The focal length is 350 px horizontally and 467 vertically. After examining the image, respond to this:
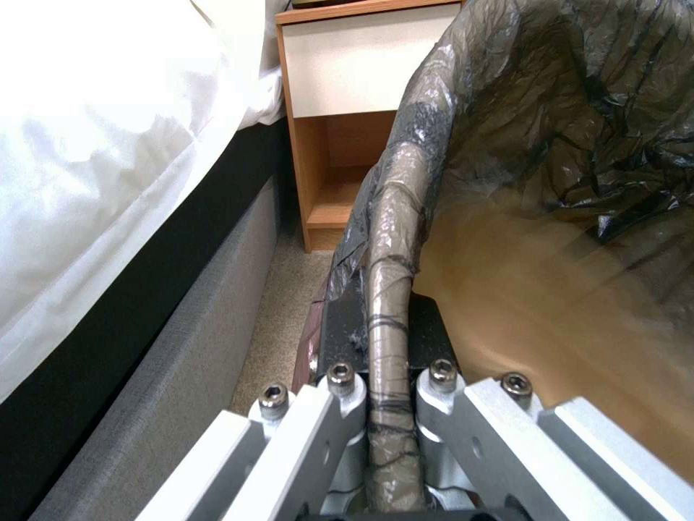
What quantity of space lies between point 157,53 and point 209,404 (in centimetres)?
38.3

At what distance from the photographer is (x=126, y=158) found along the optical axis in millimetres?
338

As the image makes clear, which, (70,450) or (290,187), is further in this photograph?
(290,187)

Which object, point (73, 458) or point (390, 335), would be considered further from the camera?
point (73, 458)

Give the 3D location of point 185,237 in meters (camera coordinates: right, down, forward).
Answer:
(-0.224, -0.027, 0.490)

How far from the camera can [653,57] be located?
0.153 m

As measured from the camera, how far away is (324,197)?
96.9 centimetres

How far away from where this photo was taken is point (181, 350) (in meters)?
0.481

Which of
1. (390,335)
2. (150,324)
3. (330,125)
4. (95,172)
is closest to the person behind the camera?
(390,335)

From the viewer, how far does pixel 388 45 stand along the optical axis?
2.359ft

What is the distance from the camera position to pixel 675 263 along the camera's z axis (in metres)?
0.193

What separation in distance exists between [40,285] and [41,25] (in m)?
0.153

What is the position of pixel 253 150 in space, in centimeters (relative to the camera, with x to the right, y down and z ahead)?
(-18.1, -16.7, 68.9)

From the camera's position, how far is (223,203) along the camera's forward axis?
23.23 inches

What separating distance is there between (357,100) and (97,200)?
0.556 meters

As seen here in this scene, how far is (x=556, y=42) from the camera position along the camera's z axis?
155 mm

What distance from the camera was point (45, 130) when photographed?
0.868ft

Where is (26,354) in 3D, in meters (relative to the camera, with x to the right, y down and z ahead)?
(-0.241, 0.051, 0.262)

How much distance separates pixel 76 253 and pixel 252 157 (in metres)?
0.423

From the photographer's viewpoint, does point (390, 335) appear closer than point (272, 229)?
Yes

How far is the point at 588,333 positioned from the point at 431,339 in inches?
5.73

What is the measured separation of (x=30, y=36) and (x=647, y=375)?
448 millimetres

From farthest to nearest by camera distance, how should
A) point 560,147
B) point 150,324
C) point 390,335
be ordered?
point 150,324 > point 560,147 > point 390,335
